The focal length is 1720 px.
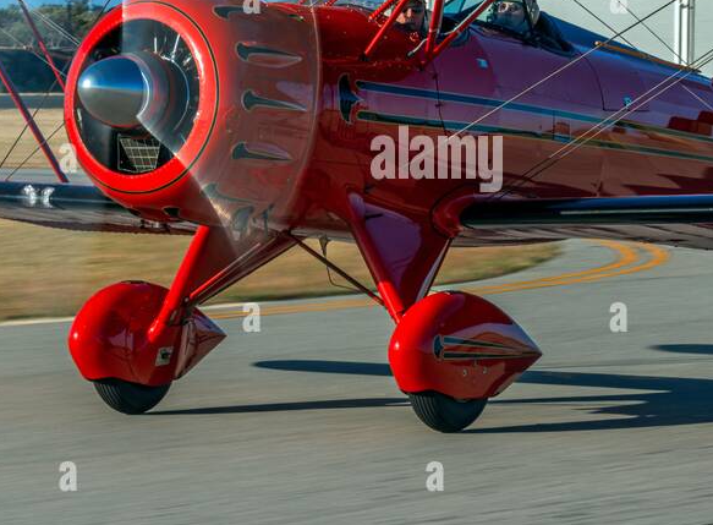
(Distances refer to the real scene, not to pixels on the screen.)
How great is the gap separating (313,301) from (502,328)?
5873 mm

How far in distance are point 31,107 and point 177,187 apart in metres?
2.36

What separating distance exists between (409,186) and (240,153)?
138 centimetres

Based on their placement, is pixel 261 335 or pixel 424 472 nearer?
pixel 424 472

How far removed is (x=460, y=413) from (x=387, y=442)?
43cm

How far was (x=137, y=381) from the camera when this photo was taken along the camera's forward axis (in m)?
9.26

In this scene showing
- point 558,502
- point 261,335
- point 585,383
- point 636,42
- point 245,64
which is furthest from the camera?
point 636,42

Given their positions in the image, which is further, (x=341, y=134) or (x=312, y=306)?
(x=312, y=306)

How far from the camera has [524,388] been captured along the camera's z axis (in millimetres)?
10153

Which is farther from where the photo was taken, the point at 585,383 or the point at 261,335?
the point at 261,335

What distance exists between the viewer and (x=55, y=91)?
10.1m

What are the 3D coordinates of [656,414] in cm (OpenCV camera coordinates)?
(160, 81, 915)

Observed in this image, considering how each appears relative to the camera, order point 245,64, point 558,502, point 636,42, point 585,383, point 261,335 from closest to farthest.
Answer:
point 558,502
point 245,64
point 585,383
point 261,335
point 636,42

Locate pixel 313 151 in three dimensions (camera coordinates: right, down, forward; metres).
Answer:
(-0.22, -0.58, 8.95)

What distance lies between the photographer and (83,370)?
925 cm

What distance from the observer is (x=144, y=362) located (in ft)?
30.3

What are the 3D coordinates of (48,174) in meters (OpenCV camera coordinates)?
(-5.24, -1.50, 29.45)

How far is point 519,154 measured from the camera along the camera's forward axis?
10241 mm

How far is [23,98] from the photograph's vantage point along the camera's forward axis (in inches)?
408

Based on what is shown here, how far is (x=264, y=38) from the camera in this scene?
855 cm

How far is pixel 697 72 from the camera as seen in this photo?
1178 cm

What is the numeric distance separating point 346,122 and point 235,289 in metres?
6.30

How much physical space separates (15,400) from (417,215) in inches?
96.6
